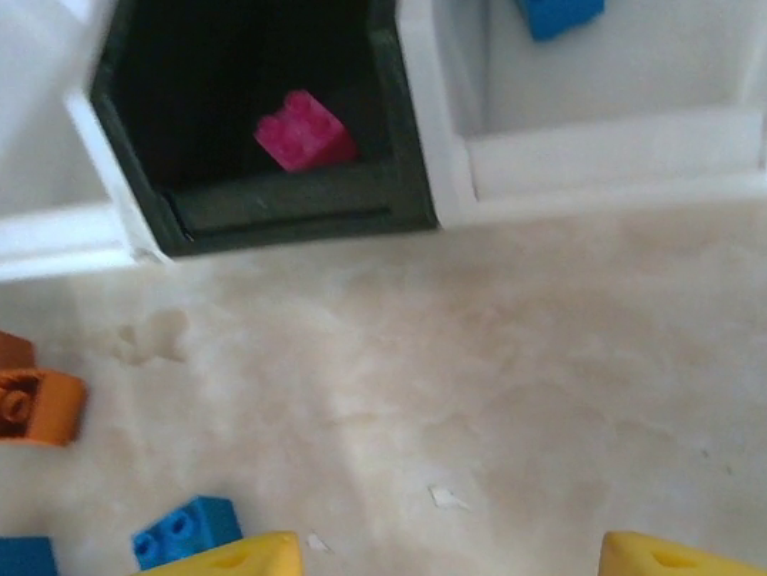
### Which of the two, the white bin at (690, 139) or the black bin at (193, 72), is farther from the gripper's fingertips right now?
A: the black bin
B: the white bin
A

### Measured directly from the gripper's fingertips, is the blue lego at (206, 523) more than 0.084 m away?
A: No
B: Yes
B

